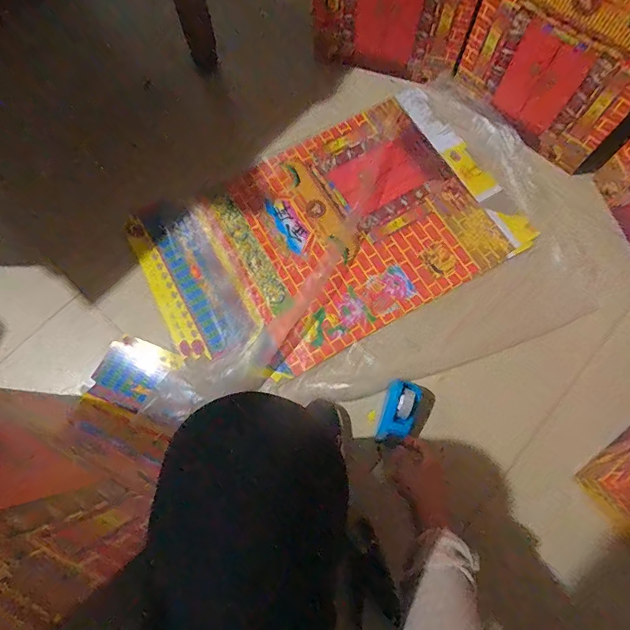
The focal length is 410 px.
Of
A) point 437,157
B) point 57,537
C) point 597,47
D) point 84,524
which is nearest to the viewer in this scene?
point 57,537

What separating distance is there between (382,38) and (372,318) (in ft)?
1.922

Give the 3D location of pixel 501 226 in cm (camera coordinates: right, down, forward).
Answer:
(37.4, -17.7, 81.9)

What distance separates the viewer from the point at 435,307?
77.5 centimetres

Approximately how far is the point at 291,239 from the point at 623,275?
64.5cm

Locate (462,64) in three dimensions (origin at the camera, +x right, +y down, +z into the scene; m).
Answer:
(0.303, -0.513, 0.839)

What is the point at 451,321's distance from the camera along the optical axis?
0.769m

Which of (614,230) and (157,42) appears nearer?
(614,230)

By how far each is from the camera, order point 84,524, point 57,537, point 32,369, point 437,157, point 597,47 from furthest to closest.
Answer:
point 437,157 → point 32,369 → point 597,47 → point 84,524 → point 57,537

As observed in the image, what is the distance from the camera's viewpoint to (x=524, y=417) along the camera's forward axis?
72.1 centimetres

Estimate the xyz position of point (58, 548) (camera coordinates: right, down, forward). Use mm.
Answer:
(-174, 158, 277)

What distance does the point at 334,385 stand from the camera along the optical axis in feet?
2.352

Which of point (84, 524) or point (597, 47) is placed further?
point (597, 47)

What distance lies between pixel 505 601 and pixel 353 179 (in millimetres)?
796

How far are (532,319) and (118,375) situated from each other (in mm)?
777

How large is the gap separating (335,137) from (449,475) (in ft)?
2.330

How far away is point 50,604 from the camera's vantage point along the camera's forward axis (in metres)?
0.229

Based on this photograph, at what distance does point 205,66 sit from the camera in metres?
0.978

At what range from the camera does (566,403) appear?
0.731 meters

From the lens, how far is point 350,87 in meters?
0.915

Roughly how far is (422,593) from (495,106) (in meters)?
0.884

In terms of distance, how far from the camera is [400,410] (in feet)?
2.218

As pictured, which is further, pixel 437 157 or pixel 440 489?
pixel 437 157
